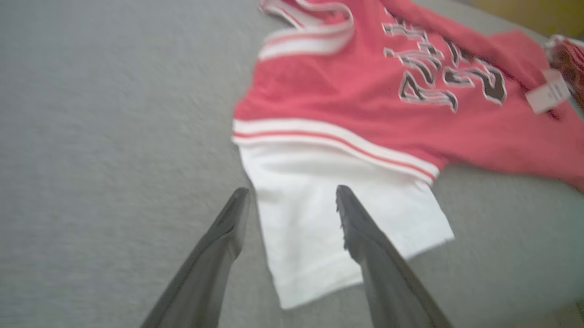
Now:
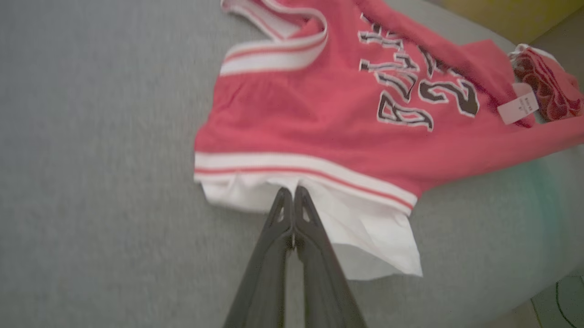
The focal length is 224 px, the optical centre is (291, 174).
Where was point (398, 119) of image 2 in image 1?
[420, 98]
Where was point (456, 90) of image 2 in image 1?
[482, 75]
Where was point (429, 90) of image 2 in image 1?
[453, 75]
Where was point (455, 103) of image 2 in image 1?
[481, 87]
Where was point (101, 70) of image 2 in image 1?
[162, 58]
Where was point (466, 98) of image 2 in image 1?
[492, 85]
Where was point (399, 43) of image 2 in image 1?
[423, 34]
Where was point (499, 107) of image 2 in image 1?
[527, 94]
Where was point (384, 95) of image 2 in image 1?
[406, 76]
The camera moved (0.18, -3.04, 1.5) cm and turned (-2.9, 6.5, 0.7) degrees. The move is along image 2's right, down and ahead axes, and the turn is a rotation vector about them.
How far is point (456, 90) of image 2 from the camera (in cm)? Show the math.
Same point in image 1: (482, 75)
Lens distortion: too large to triangulate
Depth ≈ 23.0 cm
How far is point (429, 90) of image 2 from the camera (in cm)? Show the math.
Same point in image 1: (453, 75)
Lens distortion: small
Without the rotation = (453, 75) rotated by (2.9, -6.5, -0.7) degrees = (419, 67)
Disparity in y = 67 - 90 = -23 px
Pixels from centre = 67 - 174 = -107 px
Depth = (focal length * move down - pixels from centre * move ahead) / disparity = (224 * (-3.04) - (-107) * 1.5) / (-23) = (-680.96 - (-160.5)) / (-23) = -520.46 / (-23) = 22.6 cm
